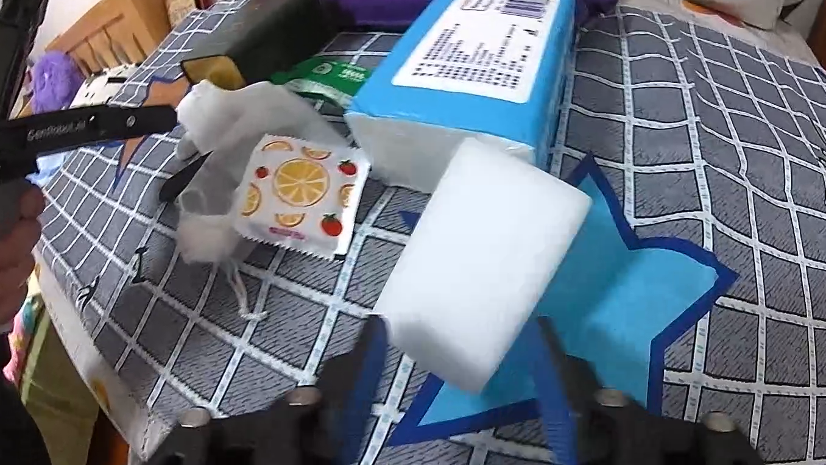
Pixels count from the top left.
Prompt: Suppose the camera were aimed squarely at the blue star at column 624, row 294. Which way, left or right, should it pan to center the white sponge block at column 492, row 236?
Response: left

Prompt: Which has less clearance from the photo's bottom edge, the white sponge block at column 492, row 236 or the blue tissue pack?
Response: the white sponge block

Prompt: If something struck the blue star on its right as seen in the photo, would the blue star move toward the middle or the edge of the frame?
Response: the middle

Prompt: After mirroring the image left-to-right, which would appear higher, the blue tissue pack or the white sponge block at column 492, row 236?
Response: the blue tissue pack

